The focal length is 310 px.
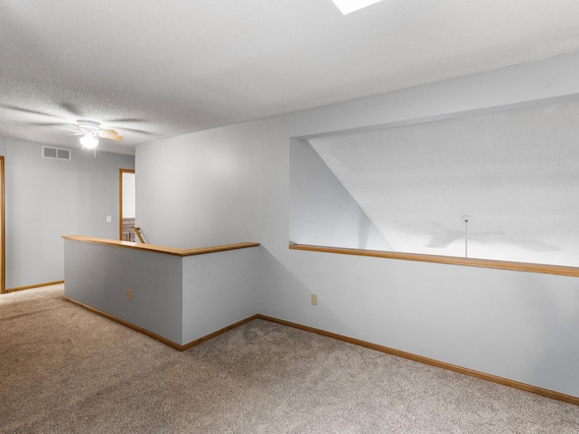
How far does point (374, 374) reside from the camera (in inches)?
99.4

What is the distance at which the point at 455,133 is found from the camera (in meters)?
3.03

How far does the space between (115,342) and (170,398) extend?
1291mm

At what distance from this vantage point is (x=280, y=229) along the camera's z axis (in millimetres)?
3676

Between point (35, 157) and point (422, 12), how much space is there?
593 centimetres

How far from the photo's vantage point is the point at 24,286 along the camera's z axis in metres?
5.14

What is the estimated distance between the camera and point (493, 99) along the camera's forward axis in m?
2.32

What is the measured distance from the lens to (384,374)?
2.52 m

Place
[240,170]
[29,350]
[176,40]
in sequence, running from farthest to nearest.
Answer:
[240,170], [29,350], [176,40]

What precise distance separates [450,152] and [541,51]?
4.14ft

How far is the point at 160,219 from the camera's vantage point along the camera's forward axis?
5.12 m

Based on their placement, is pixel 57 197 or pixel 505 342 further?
pixel 57 197

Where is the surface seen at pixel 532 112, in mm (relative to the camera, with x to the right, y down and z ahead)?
(2065, -888, 2560)

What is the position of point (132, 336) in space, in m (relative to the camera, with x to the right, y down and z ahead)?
(-1.61, 1.24, 3.30)

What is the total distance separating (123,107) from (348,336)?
3.40 m

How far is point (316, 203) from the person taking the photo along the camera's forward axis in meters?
4.14

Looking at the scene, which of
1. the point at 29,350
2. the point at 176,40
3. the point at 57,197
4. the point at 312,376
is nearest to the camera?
the point at 176,40

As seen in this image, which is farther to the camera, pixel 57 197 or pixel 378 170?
pixel 57 197

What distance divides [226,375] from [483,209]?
3298mm

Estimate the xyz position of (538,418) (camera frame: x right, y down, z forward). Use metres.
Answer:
(1.63, 1.31, 1.97)

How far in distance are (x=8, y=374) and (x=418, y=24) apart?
3922 mm

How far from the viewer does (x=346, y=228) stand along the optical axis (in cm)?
490
